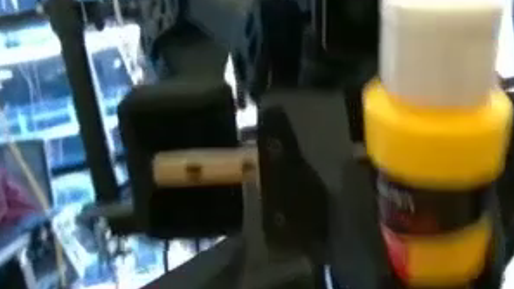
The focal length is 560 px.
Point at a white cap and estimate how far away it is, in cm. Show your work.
Position in the image: (442, 6)
Edges: (381, 38), (497, 38)
Size in the image = 497 - 381 = 116 px
True size ~ 2.3 cm
Depth = focal length * true size / size in the image = 560 * 2.3 / 116 = 11.1 cm
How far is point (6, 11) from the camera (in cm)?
292.3
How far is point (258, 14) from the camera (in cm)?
30.1
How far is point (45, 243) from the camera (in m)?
2.044
